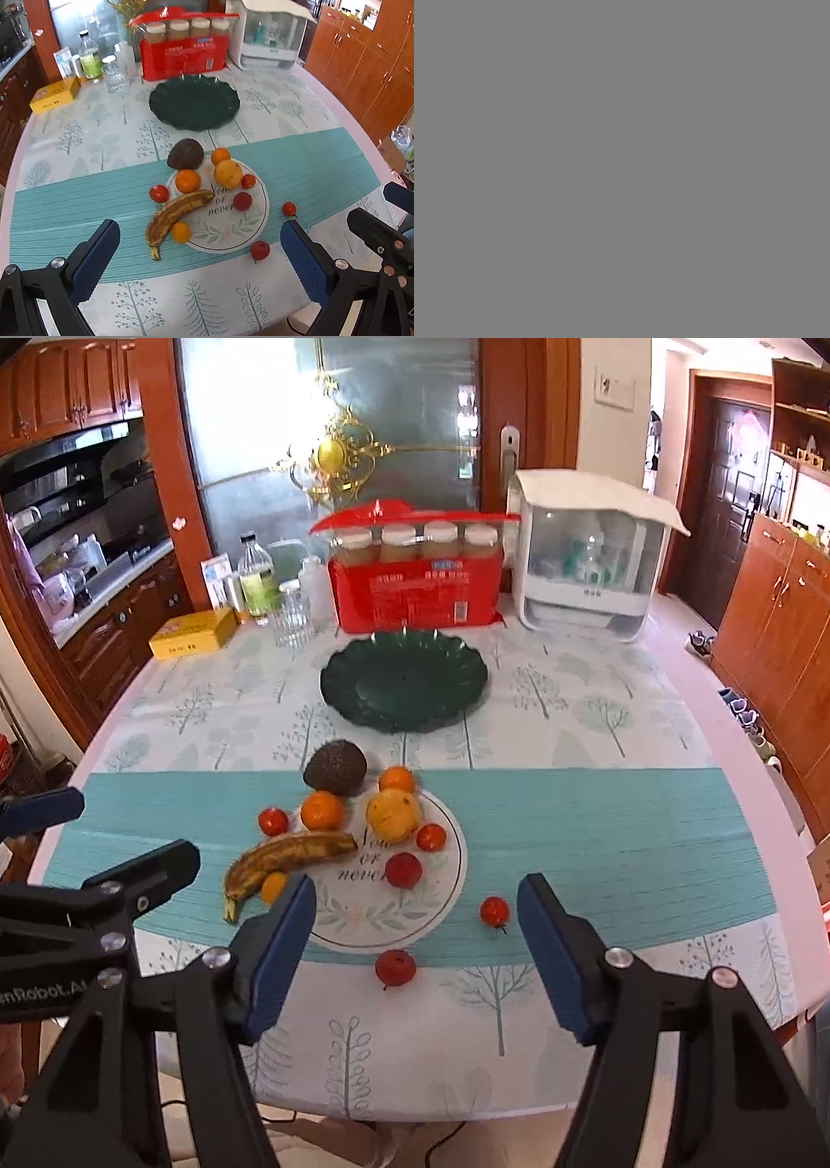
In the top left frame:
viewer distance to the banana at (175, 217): 0.315 metres
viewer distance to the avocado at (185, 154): 0.360 metres
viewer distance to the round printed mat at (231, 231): 0.336 metres
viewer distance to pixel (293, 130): 0.492 metres
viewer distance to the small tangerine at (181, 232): 0.302 metres
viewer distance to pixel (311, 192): 0.392 metres
